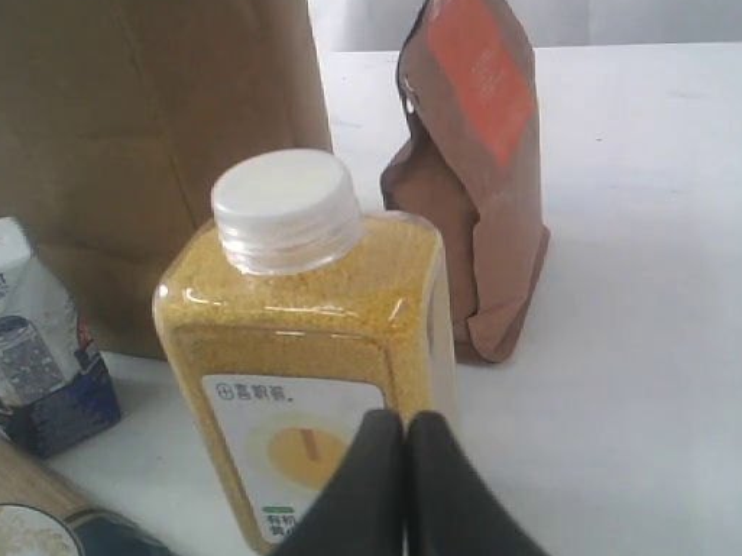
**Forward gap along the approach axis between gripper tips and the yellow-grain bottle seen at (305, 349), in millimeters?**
80

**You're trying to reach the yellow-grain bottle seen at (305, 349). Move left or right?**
left

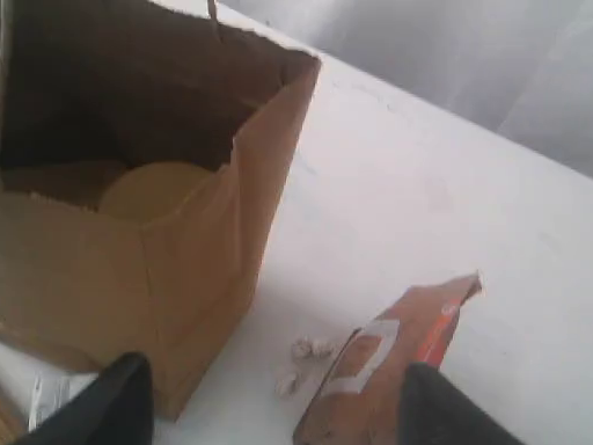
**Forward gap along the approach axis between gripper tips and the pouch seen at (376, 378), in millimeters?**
211

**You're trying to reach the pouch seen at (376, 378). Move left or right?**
right

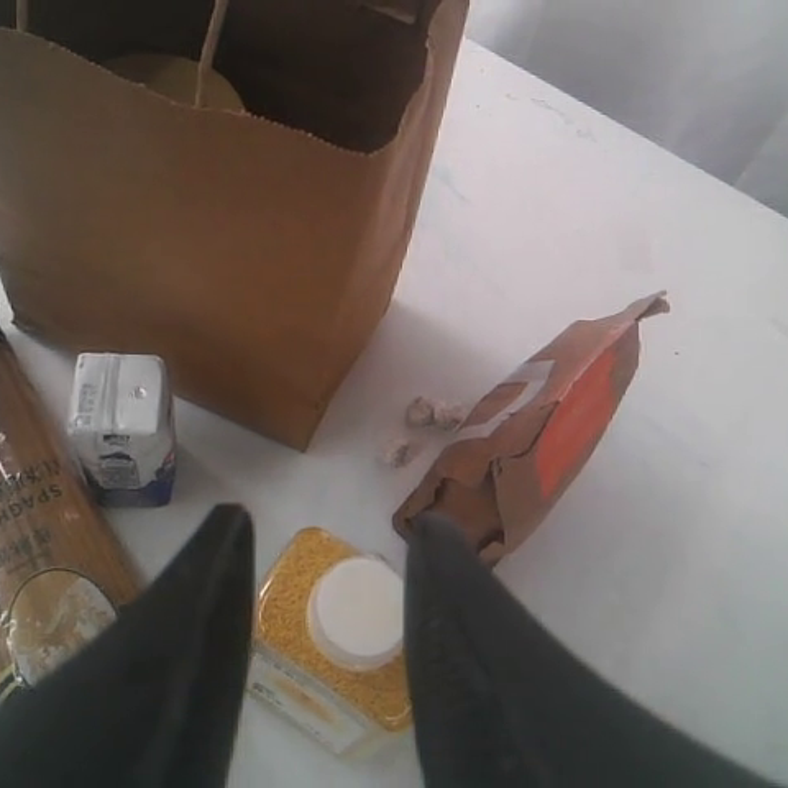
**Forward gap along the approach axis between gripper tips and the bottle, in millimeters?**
139

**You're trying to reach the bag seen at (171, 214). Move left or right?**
left

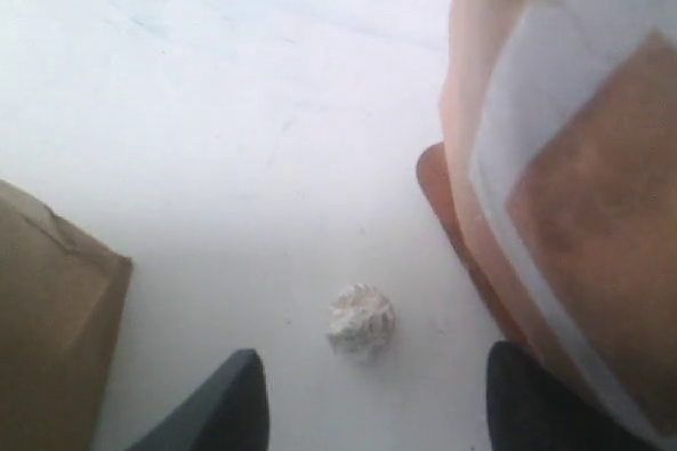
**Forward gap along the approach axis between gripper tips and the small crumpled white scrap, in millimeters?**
32

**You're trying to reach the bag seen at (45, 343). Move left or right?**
left

